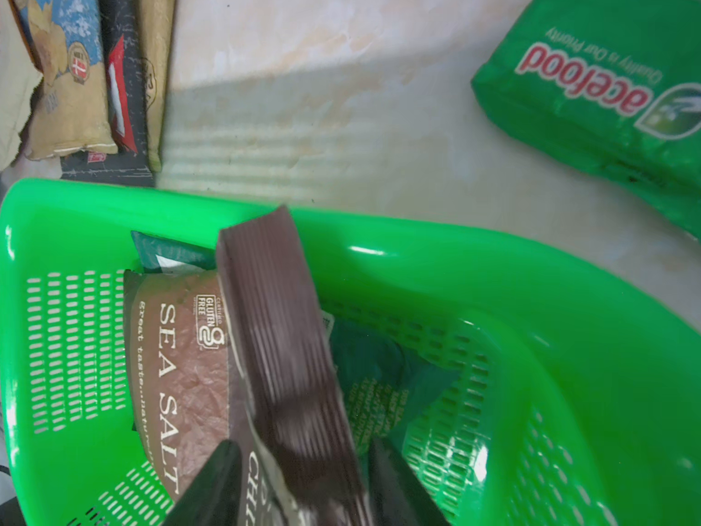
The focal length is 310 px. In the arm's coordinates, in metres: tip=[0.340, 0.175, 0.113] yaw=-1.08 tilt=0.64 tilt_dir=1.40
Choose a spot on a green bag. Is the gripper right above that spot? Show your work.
Green bag: pixel (632, 97)
Where the gripper would land: (307, 445)
Gap right in the picture ≈ 0.084 m
Gap up in the picture ≈ 0.105 m
Picture right, in the arm's axes = (cos(yaw), sin(yaw)) = (cos(-1.08), sin(-1.08)) = (0.471, -0.882)
Picture up, in the arm's axes = (-sin(yaw), cos(yaw)) = (0.882, 0.471)
Move = gap right × picture right + gap up × picture up = 0.084 × (0.471, -0.882) + 0.105 × (0.882, 0.471) = (0.132, -0.025) m
New position = tip + move = (0.340, 0.175) + (0.132, -0.025) = (0.472, 0.150) m
Length of the move = √(0.132² + (-0.025)²) = 0.134 m
Lined up (within 0.02 m)? 0.134 ≥ 0.02, so no
